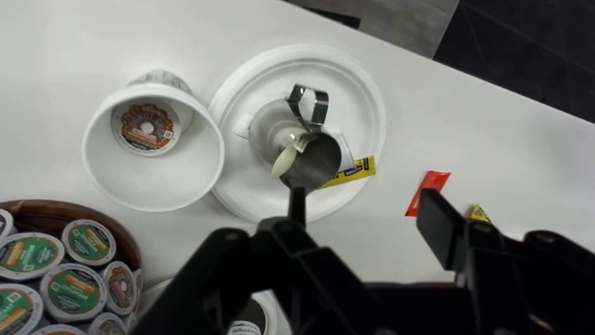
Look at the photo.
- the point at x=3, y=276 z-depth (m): 0.255
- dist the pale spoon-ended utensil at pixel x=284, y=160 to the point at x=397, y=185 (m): 0.276
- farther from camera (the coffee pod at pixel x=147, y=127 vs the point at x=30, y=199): point at x=30, y=199
